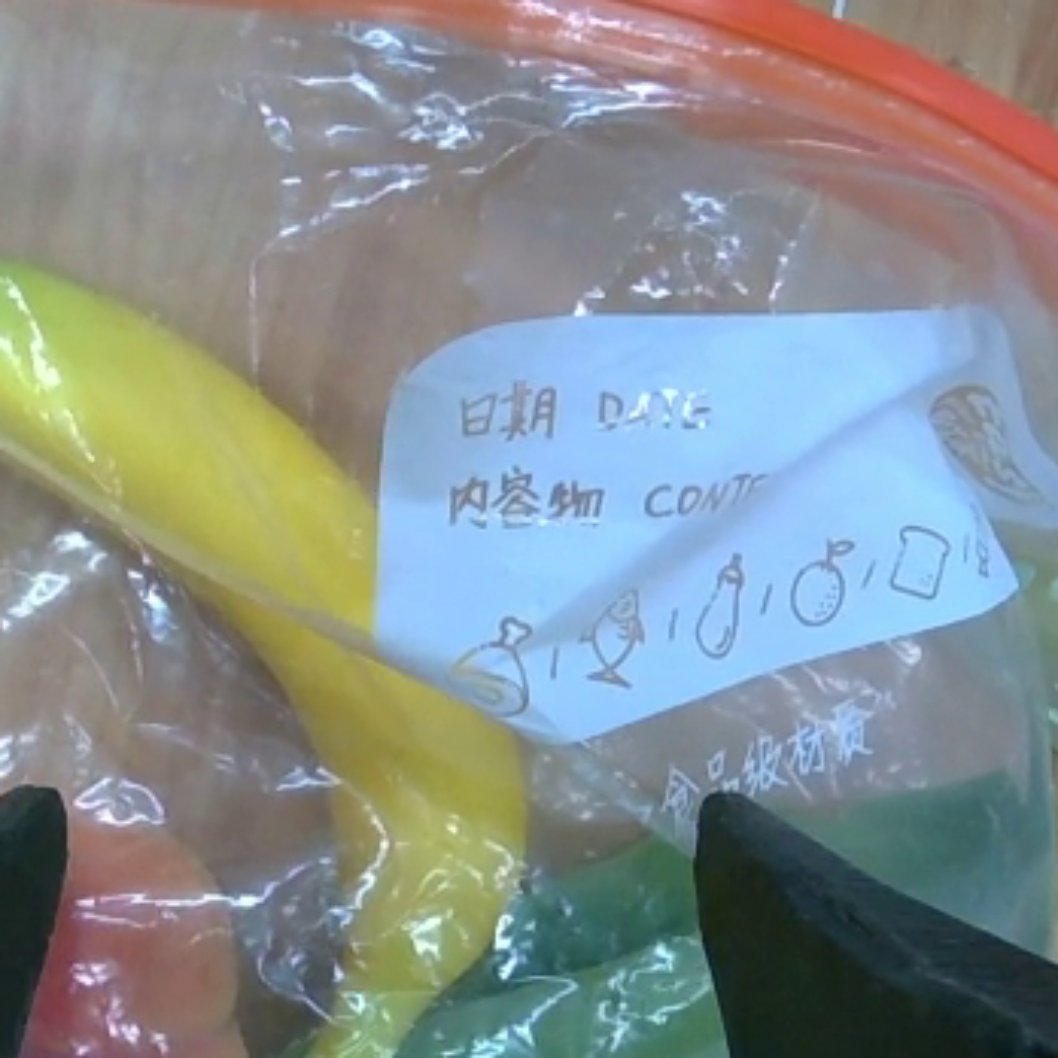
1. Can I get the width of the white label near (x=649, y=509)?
~0.049 m
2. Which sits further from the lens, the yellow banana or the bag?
the yellow banana
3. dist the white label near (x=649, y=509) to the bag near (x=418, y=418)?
~0.030 m
